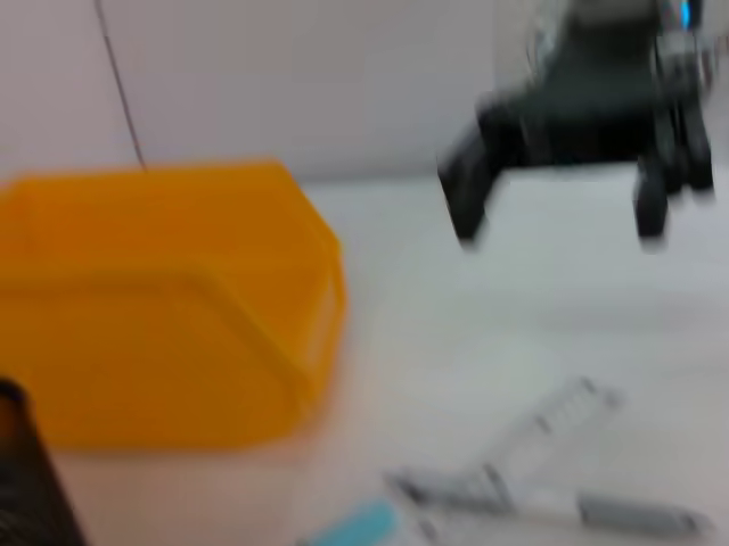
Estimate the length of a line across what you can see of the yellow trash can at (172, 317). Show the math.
True span ≈ 17.3 cm
Edges: (170, 167), (175, 448)
Span in pixels = √((175 − 170)² + (448 − 167)²) = 281 px
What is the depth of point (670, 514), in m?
0.300
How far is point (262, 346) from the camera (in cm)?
33.7
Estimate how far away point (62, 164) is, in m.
0.647
